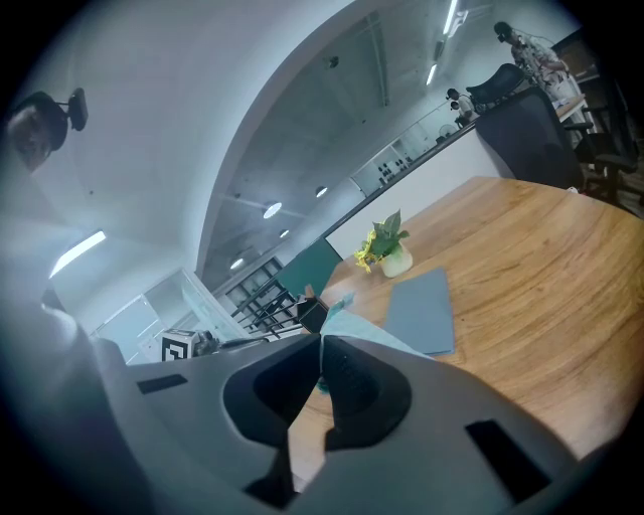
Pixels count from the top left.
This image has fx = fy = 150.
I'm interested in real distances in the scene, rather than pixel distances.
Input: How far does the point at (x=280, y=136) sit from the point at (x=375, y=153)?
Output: 3.8 metres
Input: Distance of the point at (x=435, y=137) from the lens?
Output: 3.7 metres
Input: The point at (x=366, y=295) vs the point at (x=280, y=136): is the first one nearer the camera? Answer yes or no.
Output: Yes
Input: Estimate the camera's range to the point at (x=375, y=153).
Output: 4.8 metres
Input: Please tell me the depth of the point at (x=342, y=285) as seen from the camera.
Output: 0.7 metres
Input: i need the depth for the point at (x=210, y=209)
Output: 1.6 metres
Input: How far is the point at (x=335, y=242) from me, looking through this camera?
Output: 1.0 metres
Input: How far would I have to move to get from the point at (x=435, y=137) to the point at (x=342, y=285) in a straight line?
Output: 6.4 metres
